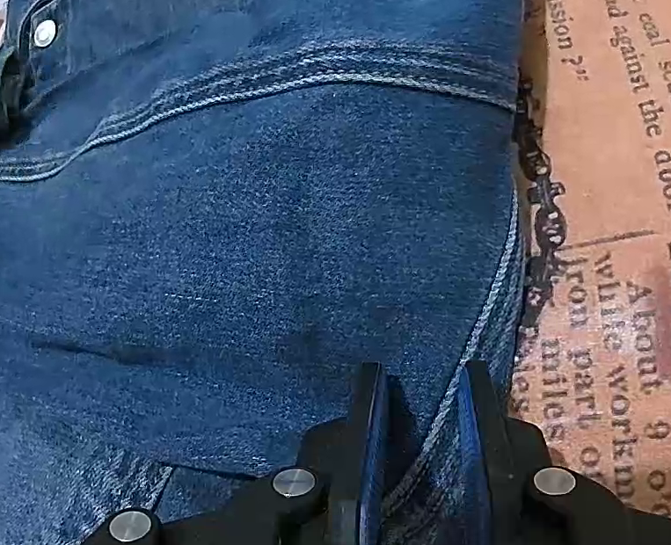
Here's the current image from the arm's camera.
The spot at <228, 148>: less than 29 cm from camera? yes
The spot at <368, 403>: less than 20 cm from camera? yes
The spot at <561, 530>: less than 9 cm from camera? yes
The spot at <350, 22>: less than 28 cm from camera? yes
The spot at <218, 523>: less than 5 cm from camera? no
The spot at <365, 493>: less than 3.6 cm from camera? no
